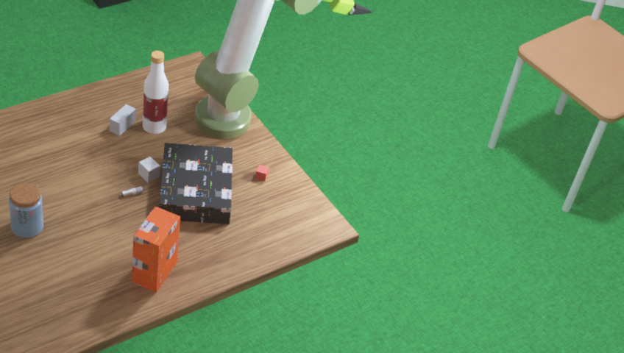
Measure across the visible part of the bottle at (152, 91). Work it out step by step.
Actual size ≈ 5.9 cm
Edges: (143, 91), (168, 92)
Size in the image = √((168 − 143)² + (92 − 91)²) = 25 px
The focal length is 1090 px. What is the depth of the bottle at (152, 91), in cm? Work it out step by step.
Depth = focal length × actual size ÷ size in the image = 1090 × 5.9 ÷ 25 = 257.2 cm
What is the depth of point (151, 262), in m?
2.333
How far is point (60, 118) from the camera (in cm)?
275.0
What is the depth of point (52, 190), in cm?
257.0
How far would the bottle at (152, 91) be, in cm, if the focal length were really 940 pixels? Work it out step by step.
Depth = focal length × actual size ÷ size in the image = 940 × 5.9 ÷ 25 = 221.8 cm
